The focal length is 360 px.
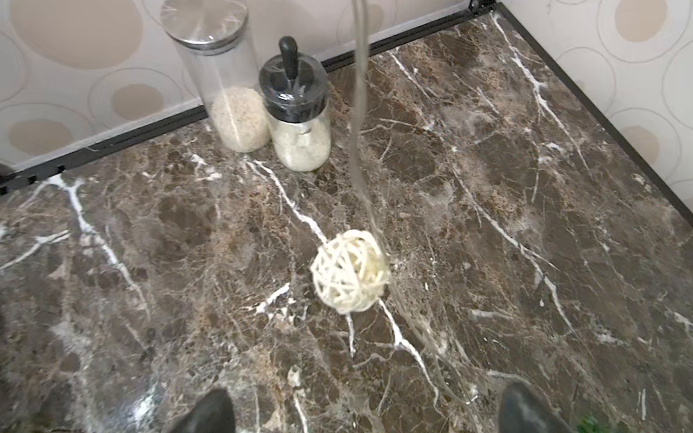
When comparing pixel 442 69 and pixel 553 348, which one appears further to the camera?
pixel 442 69

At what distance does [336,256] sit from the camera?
1.105 feet

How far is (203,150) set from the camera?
0.42m

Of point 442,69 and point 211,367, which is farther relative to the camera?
point 442,69

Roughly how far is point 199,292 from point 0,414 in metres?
0.17

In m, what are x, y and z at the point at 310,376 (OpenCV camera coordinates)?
(-0.032, 0.136, 0.335)

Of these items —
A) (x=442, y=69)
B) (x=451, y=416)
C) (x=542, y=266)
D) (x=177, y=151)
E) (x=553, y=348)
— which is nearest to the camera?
(x=451, y=416)

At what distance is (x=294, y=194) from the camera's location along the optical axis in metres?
0.40

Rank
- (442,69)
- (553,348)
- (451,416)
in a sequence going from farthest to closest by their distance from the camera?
1. (442,69)
2. (553,348)
3. (451,416)

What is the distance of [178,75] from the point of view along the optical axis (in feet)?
1.51

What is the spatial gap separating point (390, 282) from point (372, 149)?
0.497 feet

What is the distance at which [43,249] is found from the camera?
37.5 centimetres

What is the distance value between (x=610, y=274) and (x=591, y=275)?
0.02 meters

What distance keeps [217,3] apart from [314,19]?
0.723ft

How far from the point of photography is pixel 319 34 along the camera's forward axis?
51.0 cm

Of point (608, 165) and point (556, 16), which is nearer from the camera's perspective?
point (608, 165)

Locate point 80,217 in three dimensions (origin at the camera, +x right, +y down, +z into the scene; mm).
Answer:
(-277, 0, 389)

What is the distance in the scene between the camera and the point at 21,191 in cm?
39.8

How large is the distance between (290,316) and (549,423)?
0.30 meters

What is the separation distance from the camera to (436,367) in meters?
0.34

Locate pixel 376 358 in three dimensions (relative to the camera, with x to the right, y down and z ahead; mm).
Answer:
(30, 124, 341)

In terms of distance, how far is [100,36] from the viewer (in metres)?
0.38

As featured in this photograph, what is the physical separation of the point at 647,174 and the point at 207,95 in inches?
20.98
